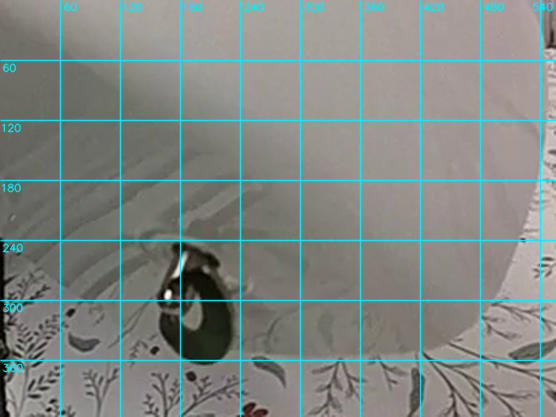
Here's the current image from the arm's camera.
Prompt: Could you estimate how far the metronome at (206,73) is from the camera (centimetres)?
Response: Roughly 8 cm.

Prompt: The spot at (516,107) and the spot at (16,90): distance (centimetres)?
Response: Roughly 9 cm.

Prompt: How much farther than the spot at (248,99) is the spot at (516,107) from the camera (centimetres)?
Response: Roughly 3 cm.

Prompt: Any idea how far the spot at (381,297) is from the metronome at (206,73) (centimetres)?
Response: Roughly 5 cm.

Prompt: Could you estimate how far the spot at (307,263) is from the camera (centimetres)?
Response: Roughly 10 cm.

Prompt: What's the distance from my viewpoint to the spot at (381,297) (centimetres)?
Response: Roughly 10 cm.

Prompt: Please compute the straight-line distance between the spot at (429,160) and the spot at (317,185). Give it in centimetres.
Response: Roughly 2 cm.

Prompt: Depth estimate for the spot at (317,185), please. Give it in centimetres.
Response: Roughly 9 cm.

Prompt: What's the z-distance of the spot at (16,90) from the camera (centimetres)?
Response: Roughly 8 cm.

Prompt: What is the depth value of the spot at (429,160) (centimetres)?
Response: Roughly 10 cm.

